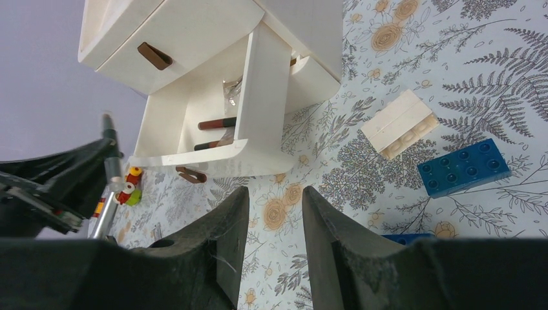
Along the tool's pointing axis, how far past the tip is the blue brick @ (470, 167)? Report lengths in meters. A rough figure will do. 0.06 m.
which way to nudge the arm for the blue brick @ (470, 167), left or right Right.
